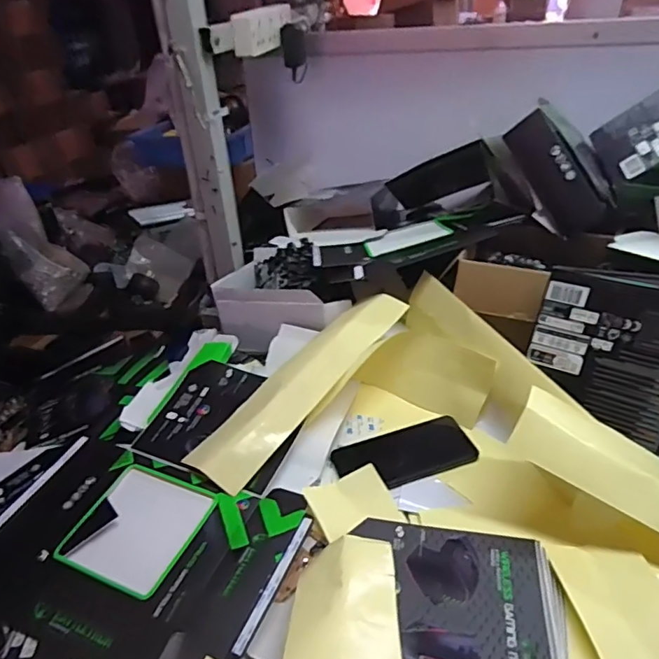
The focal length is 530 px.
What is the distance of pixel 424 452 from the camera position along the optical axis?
0.630m

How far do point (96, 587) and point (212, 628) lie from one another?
5.05 inches

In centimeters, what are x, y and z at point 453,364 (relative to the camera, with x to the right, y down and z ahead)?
(15.2, 4.7, 66.0)

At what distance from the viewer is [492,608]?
43.4 centimetres

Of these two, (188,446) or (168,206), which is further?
(168,206)

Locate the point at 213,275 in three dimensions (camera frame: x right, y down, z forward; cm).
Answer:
(-20.9, -9.1, 96.3)

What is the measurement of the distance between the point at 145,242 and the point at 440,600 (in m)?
0.849

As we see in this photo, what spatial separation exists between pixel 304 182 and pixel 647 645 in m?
0.971

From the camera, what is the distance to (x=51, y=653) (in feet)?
1.441

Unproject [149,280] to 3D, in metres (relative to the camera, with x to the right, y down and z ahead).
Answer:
(-0.340, -0.088, 1.014)

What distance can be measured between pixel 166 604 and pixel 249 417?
228mm

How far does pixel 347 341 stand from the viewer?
693 mm

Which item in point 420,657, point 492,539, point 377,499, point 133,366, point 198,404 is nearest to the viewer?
point 420,657

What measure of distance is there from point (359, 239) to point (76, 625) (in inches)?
26.66

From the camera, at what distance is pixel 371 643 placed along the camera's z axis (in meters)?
0.390

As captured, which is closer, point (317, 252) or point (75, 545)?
point (75, 545)

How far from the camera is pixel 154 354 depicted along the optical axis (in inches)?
32.52

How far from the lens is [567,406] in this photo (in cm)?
55.1

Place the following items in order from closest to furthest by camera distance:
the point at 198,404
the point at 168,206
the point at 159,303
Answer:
the point at 198,404, the point at 159,303, the point at 168,206

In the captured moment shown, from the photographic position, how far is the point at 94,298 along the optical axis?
1.009 m

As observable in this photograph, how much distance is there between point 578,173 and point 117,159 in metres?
1.226

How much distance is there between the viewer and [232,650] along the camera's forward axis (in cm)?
42.1

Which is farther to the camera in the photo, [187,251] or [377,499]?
[187,251]
